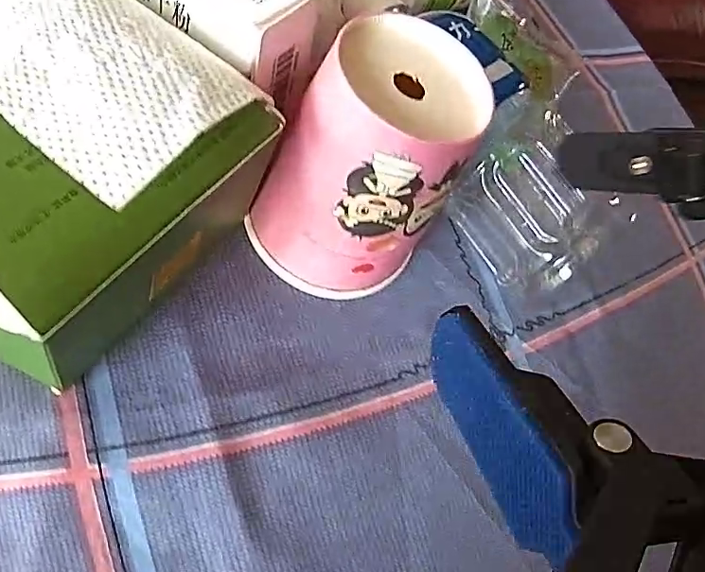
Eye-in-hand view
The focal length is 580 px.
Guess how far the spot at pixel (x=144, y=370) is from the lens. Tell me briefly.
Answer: The camera is separated from the spot at pixel (x=144, y=370) by 7.2 inches.
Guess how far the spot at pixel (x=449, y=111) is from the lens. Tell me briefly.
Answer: The camera is separated from the spot at pixel (x=449, y=111) by 6.5 inches.
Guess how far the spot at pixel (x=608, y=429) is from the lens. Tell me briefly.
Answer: The camera is separated from the spot at pixel (x=608, y=429) by 3.3 inches.
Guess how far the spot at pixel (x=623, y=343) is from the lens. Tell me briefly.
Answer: The camera is separated from the spot at pixel (x=623, y=343) by 10.6 inches.
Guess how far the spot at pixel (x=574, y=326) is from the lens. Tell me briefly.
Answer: The camera is separated from the spot at pixel (x=574, y=326) by 10.2 inches.
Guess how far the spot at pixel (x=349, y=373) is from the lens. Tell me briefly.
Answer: The camera is separated from the spot at pixel (x=349, y=373) by 8.3 inches.
